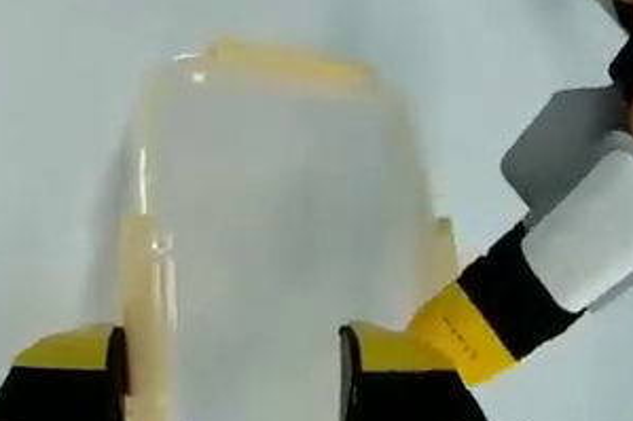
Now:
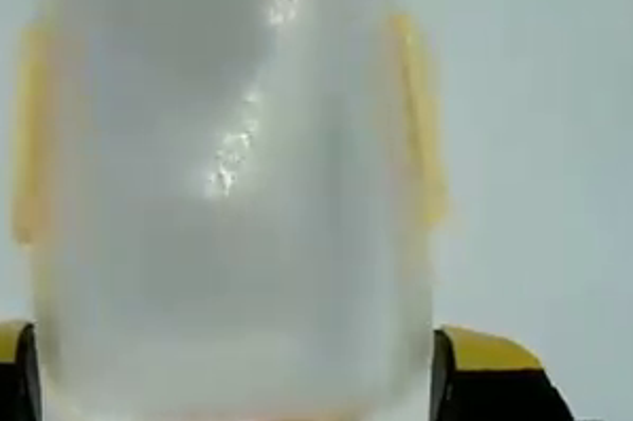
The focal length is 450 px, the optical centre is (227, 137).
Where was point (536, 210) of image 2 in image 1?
hidden
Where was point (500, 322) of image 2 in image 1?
out of view
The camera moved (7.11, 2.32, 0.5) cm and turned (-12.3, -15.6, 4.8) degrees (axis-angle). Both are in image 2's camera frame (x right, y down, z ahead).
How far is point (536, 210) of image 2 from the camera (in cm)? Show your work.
Match in image 1: hidden, so can't triangulate
Depth by eye ≈ 18.7 cm
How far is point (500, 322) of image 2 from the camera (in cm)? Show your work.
Match in image 1: out of view, so can't triangulate
Depth by eye ≈ 17.5 cm
